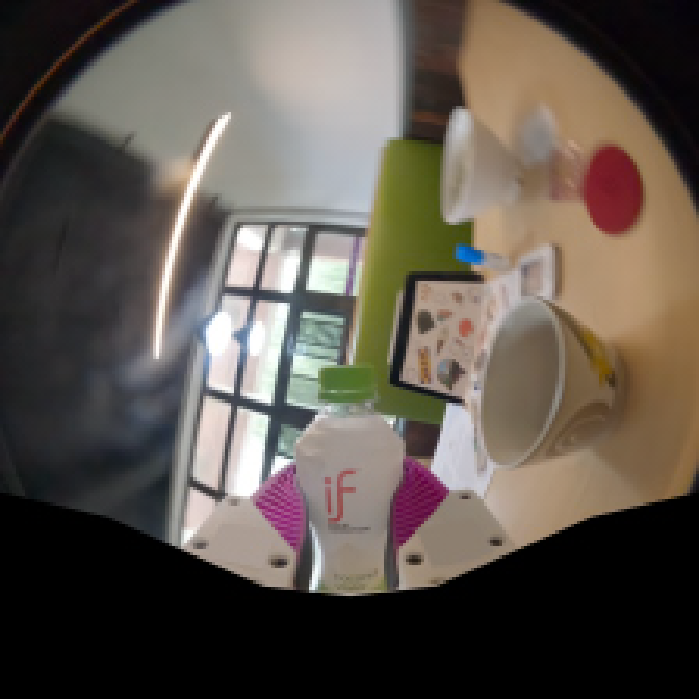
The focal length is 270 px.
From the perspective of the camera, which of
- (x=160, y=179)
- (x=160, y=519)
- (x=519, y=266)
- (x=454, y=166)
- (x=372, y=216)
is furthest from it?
(x=160, y=519)

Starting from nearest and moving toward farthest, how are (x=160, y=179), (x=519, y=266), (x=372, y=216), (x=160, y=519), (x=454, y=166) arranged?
(x=519, y=266) → (x=454, y=166) → (x=372, y=216) → (x=160, y=179) → (x=160, y=519)

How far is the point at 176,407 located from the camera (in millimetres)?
2880

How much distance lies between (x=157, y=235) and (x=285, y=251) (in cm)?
164.2

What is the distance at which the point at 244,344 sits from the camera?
2420mm

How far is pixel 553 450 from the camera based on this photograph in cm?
10.6

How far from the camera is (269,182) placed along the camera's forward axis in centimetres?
224.9

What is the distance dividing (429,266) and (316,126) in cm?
128.9

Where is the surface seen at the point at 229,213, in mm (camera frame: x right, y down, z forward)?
(-1611, -1801, 3072)

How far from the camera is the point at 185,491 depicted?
280.2 centimetres

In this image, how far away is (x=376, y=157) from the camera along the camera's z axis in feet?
5.51

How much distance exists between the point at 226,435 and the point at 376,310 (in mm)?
2890

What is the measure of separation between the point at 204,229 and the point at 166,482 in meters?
3.30

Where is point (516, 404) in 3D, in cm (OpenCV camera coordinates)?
(12.6, 4.2, 17.7)

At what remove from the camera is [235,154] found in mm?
1684

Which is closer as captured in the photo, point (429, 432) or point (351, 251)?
point (429, 432)

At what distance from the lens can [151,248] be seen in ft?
7.17

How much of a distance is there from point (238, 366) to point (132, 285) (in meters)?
1.67

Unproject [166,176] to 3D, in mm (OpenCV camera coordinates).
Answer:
(-1913, -1800, 1891)

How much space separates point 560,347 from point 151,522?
4114mm

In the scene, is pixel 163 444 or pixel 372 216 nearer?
pixel 372 216

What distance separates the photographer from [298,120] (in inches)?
50.05

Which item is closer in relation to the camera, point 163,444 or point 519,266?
point 519,266
